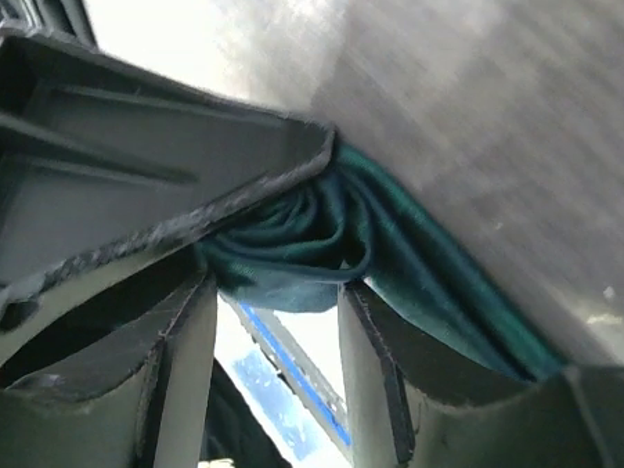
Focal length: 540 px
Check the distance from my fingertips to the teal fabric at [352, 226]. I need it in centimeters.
Around 2.8 centimeters to the teal fabric at [352, 226].
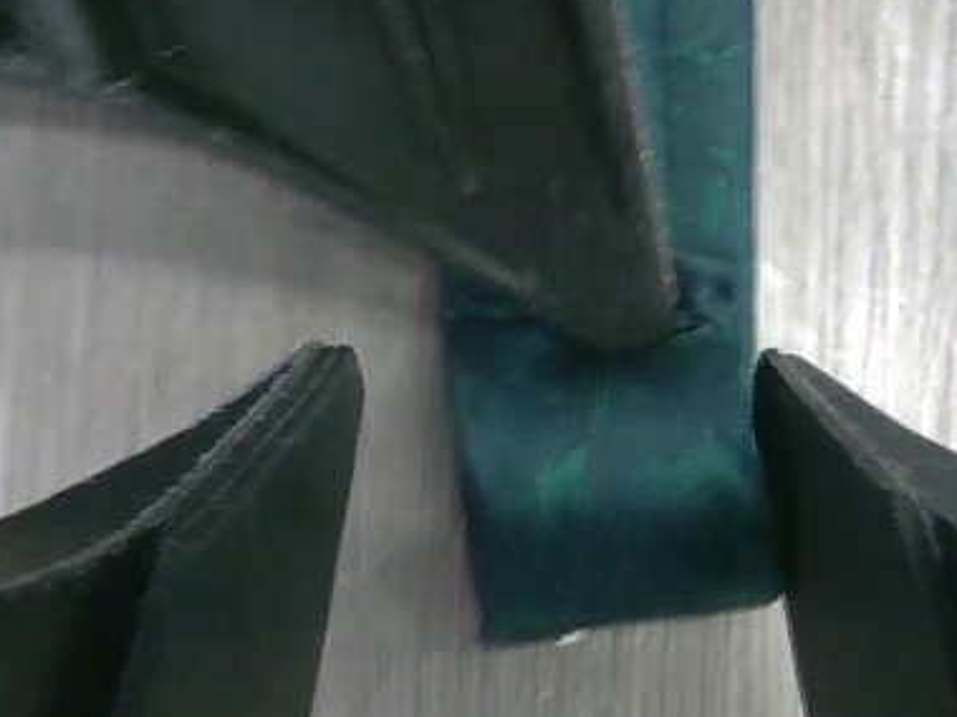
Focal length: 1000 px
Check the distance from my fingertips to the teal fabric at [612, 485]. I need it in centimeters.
Around 1.9 centimeters to the teal fabric at [612, 485].
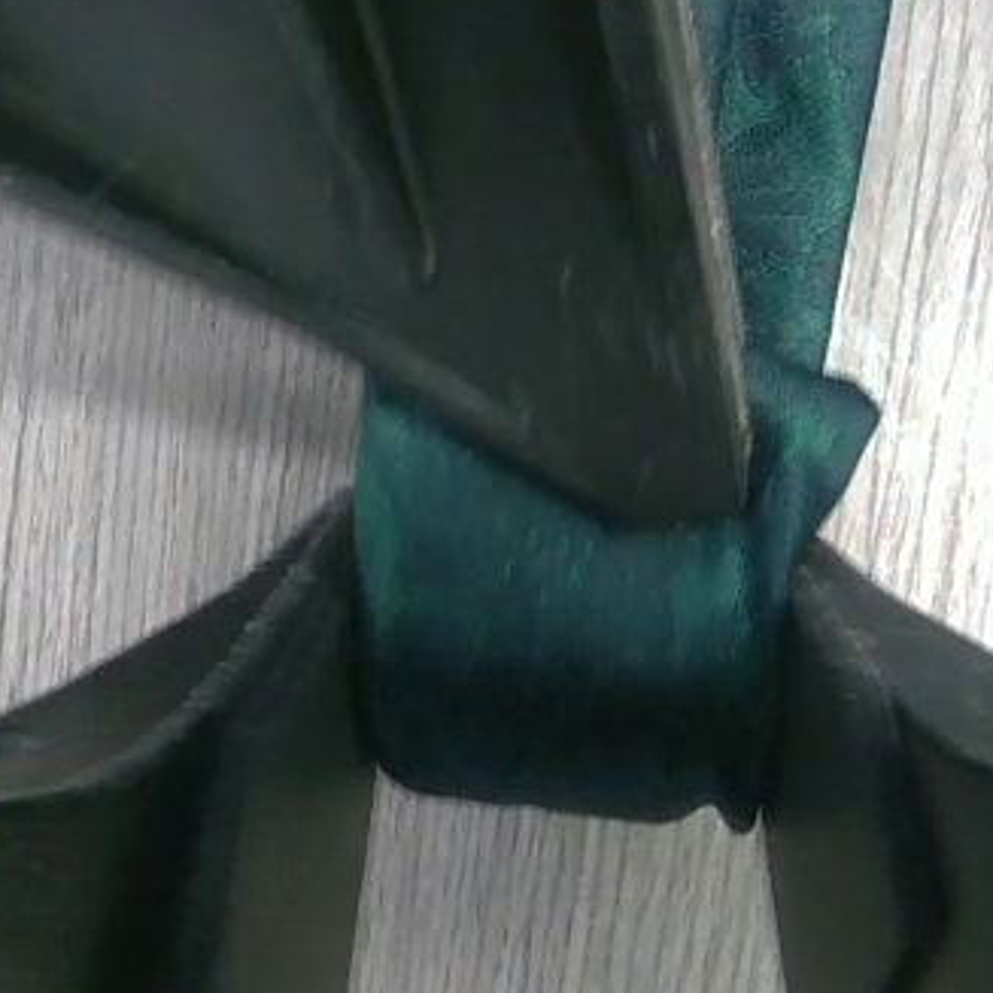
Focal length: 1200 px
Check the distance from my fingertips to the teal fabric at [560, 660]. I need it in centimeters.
Around 3.8 centimeters to the teal fabric at [560, 660].
